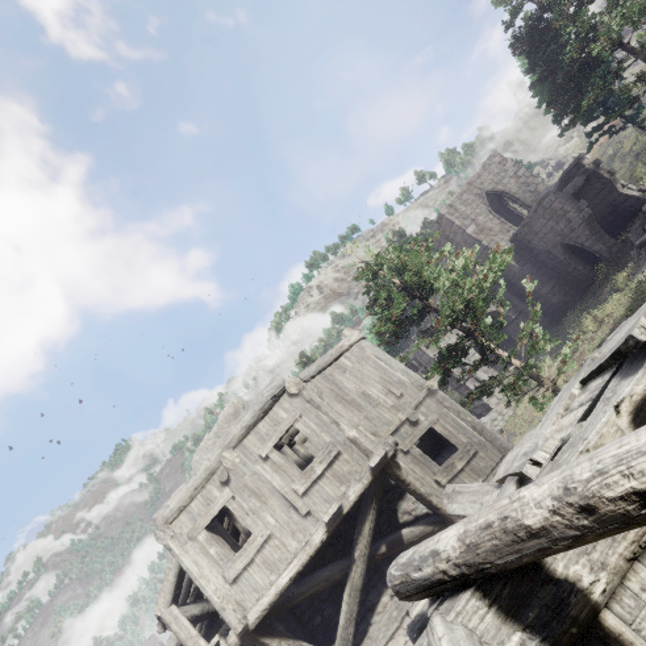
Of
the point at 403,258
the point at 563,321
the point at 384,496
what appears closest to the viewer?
the point at 384,496

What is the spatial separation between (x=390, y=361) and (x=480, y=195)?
1900 centimetres

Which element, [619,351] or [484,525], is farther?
[619,351]

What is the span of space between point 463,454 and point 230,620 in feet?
22.4

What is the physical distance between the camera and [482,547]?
3.13 m

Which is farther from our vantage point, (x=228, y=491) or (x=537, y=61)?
(x=537, y=61)

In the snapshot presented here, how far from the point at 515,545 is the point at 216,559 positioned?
27.8ft

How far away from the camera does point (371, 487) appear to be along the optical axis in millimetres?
9723

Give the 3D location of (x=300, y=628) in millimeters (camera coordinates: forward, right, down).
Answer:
(10852, -544, 7701)

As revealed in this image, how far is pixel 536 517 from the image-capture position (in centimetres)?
270

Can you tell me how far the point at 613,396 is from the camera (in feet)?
12.5

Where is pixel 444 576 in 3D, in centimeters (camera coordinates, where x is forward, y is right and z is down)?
(357, 103, 213)

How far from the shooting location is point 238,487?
997 centimetres

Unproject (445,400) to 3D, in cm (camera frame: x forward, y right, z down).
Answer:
(1199, 352, 221)

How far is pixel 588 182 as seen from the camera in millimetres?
22172

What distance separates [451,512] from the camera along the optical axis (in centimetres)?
634

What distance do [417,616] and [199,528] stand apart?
6.36 m

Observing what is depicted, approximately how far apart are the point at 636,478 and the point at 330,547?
10.6 meters

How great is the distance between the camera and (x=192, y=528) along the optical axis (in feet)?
32.1

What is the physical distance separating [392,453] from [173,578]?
23.6ft

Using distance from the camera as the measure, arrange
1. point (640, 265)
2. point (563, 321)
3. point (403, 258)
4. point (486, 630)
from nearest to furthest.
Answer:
point (486, 630)
point (403, 258)
point (640, 265)
point (563, 321)

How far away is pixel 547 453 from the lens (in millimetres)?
3992

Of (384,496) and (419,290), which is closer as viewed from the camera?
(384,496)
